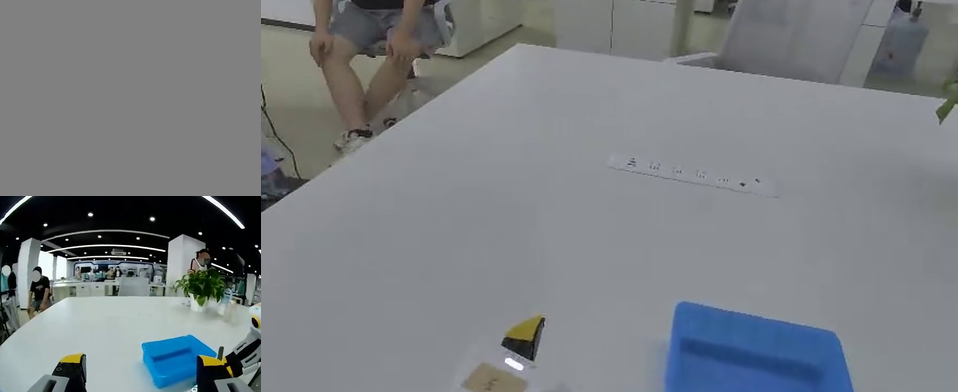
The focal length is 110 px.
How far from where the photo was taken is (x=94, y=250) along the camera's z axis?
4989mm

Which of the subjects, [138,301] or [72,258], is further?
[72,258]

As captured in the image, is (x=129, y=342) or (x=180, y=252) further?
(x=180, y=252)

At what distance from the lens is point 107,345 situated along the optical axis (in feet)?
1.065

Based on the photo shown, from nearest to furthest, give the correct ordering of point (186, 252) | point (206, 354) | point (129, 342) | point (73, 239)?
point (206, 354), point (129, 342), point (186, 252), point (73, 239)

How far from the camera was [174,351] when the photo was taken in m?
0.272

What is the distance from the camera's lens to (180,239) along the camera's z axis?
271.5 cm

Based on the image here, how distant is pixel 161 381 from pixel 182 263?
3082mm

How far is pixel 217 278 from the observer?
1.852 feet

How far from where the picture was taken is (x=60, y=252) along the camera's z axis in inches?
174.36

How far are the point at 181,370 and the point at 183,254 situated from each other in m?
3.126

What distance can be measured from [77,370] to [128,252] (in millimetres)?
5359

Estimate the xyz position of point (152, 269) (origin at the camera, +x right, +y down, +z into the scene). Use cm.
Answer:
(101.9, -118.6, 506.2)

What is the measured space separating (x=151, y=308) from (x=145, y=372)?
0.552 meters

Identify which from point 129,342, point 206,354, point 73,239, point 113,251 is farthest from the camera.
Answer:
point 113,251

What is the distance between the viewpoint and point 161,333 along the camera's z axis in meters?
0.407

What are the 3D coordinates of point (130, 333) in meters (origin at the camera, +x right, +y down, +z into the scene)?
(-0.002, 0.154, 0.411)

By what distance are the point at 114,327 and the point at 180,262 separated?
115.48 inches

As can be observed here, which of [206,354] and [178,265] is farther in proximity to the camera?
[178,265]

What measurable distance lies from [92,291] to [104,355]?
2439mm

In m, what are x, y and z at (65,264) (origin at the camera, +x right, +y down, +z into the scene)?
(-3.629, -1.698, 5.115)

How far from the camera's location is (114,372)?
211 mm

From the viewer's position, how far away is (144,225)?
9.362 ft
